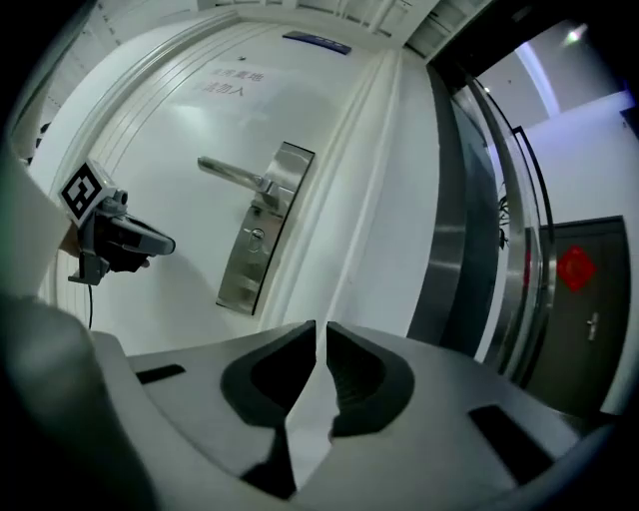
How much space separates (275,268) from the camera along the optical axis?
0.250 metres

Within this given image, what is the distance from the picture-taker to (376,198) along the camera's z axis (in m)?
0.246

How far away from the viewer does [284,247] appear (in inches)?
10.00

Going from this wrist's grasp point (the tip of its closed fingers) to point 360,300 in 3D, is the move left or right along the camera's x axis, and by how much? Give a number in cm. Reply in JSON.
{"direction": "right", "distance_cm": 7.5}

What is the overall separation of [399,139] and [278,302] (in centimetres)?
44.6

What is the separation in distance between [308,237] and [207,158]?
0.199 m

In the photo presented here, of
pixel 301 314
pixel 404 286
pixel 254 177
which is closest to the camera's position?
pixel 254 177

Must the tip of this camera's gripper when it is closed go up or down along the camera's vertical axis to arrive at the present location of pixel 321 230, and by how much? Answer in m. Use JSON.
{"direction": "up", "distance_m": 0.088}

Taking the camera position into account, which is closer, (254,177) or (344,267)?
(254,177)

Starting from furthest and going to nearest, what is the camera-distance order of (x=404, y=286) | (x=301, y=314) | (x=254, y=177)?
(x=404, y=286), (x=301, y=314), (x=254, y=177)

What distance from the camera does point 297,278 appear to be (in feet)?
0.761

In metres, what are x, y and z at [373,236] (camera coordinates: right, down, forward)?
(0.093, -0.028, 0.258)

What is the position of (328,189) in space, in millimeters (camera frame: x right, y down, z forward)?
(13, -107, 246)

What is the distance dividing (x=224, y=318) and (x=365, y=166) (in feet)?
1.243

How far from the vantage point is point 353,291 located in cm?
24.5

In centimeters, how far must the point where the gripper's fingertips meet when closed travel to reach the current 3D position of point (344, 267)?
13.7

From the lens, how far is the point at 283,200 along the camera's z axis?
10.04 inches

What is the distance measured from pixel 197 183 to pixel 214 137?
0.362ft

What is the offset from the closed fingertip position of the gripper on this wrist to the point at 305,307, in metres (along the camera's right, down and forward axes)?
(-0.019, 0.035, 0.121)

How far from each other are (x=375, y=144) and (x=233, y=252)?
1.114 feet

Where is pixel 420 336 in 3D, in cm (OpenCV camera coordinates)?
(20.8, 17.8, 25.8)

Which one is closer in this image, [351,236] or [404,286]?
[351,236]

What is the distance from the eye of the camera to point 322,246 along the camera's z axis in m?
0.237

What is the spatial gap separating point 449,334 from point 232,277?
413 millimetres

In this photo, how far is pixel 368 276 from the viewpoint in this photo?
25.4 cm

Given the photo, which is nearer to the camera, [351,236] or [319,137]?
[351,236]

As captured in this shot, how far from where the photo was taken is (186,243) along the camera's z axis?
0.722 ft
